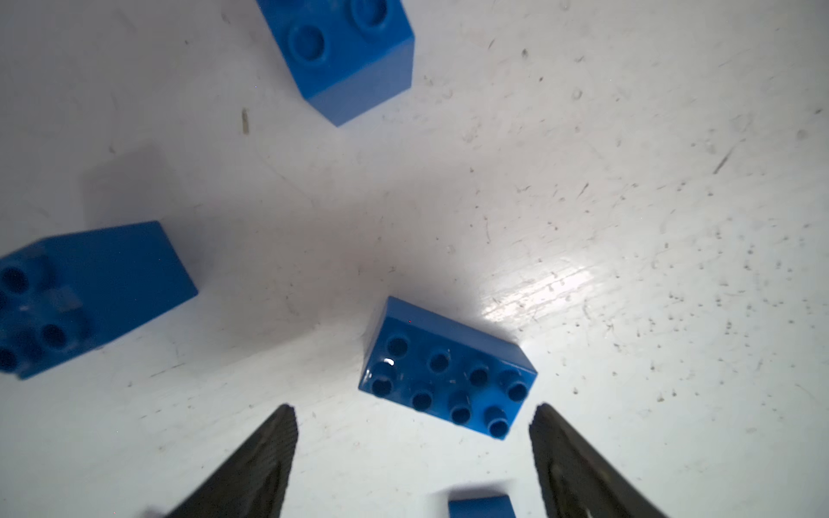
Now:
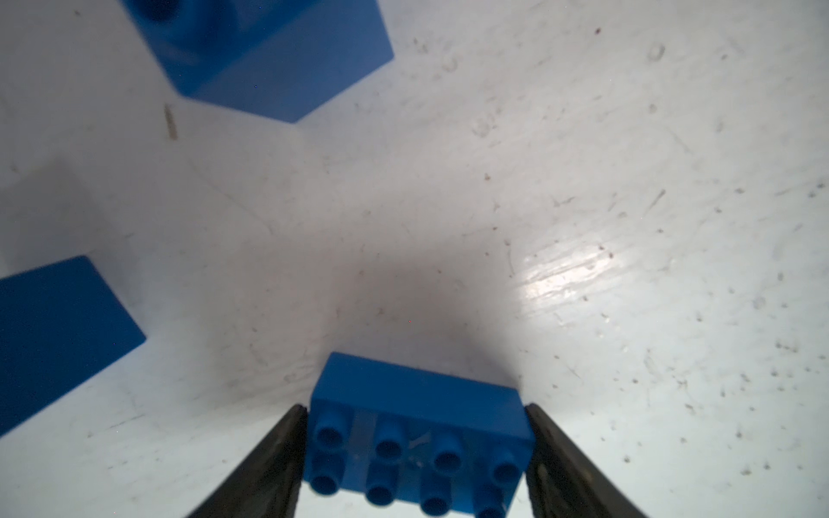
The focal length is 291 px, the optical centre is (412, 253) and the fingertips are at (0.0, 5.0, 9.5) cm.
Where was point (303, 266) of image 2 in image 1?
[335, 233]
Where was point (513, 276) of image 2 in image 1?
[489, 242]
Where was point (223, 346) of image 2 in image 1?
[263, 299]
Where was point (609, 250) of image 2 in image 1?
[555, 224]
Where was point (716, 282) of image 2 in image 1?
[625, 249]
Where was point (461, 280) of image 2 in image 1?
[453, 245]
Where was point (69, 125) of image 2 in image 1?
[164, 120]
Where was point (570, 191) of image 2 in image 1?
[527, 182]
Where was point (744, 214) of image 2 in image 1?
[639, 201]
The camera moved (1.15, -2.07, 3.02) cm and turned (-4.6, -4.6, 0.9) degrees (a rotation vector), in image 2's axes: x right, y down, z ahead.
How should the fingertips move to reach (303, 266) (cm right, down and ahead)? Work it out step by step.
Same point in image 1: (335, 233)
Lens distortion: small
With the camera's turn undone = (335, 233) rotated by (4.6, 4.6, -0.9) degrees = (359, 211)
Disparity in x = 359 − 303 = 56 px
Pixels from centre = 359 − 412 = -53 px
Depth = (focal length × move right − pixels from centre × move ahead) ÷ disparity = (291 × 1.15 − (-53) × 3.02) ÷ 56 = (334.65 − (-160.06)) ÷ 56 = 494.71 ÷ 56 = 8.8 cm
Right of the camera = (x − centre x) × depth ÷ focal length = (303 − 412) × 8.8 ÷ 291 = -3.3 cm
Down from the camera = (y − centre y) × depth ÷ focal length = (266 − 253) × 8.8 ÷ 291 = 0.4 cm
Offset = (right, down, depth) − fingertips = (-3.3, 0.4, 8.8) − (0.0, 5.0, 9.5) = (-3.3, -4.6, -0.7) cm
Between the fingers? no
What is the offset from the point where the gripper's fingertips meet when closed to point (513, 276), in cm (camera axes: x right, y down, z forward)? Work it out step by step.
Same point in image 1: (489, 242)
Lens distortion: small
With the camera's turn undone = (489, 242) rotated by (4.6, 4.6, -0.9) degrees = (515, 216)
Disparity in y = 216 − 276 = -60 px
Pixels from centre = 216 − 253 = -37 px
Depth = (focal length × move down − pixels from centre × move ahead) ÷ disparity = (291 × (-2.07) − (-37) × 3.02) ÷ (-60) = (-602.37 − (-111.74)) ÷ (-60) = -490.63 ÷ (-60) = 8.2 cm
Right of the camera = (x − centre x) × depth ÷ focal length = (513 − 412) × 8.2 ÷ 291 = 2.8 cm
Down from the camera = (y − centre y) × depth ÷ focal length = (276 − 253) × 8.2 ÷ 291 = 0.6 cm
Offset = (right, down, depth) − fingertips = (2.8, 0.6, 8.2) − (0.0, 5.0, 9.5) = (2.8, -4.4, -1.3) cm
Between the fingers? no
